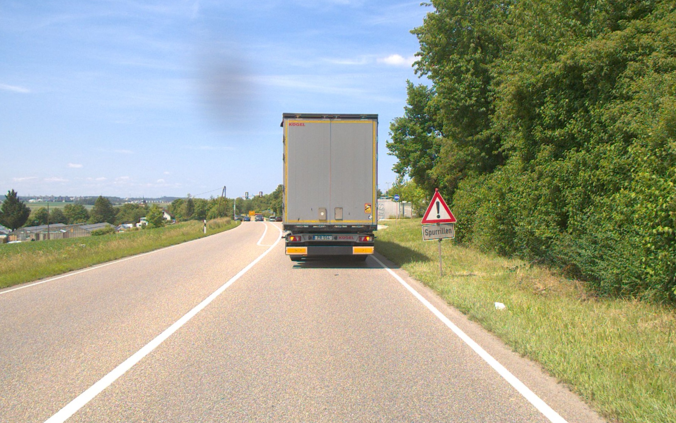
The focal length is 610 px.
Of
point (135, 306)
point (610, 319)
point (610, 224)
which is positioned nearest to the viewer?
point (610, 319)

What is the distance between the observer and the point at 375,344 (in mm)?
6956

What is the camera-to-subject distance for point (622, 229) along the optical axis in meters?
10.6

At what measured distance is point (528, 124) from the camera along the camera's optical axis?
1593 cm

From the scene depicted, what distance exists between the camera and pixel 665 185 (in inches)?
355

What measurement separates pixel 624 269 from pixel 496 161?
15289 millimetres

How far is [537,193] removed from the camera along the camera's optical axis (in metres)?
15.2

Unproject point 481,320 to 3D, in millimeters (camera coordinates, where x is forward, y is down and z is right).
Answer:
(8646, 1470, 2028)

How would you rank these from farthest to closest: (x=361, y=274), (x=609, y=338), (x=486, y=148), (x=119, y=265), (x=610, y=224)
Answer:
(x=486, y=148) > (x=119, y=265) > (x=361, y=274) > (x=610, y=224) > (x=609, y=338)

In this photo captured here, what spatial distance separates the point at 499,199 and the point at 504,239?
136 centimetres

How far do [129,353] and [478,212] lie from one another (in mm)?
17600

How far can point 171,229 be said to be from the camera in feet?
135

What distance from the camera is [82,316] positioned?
9.21 m

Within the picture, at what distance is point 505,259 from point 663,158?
776 centimetres

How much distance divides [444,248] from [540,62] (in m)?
8.55

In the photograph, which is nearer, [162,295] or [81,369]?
[81,369]

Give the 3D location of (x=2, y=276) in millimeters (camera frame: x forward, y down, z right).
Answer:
(14952, 1507, -8180)

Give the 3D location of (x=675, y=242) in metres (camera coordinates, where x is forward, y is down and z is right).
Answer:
(9.00, 0.44, 4.96)

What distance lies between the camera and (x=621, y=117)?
10850 mm

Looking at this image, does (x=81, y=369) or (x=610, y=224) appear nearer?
(x=81, y=369)

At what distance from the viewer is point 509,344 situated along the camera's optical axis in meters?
7.08

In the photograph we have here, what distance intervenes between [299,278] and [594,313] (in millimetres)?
6780
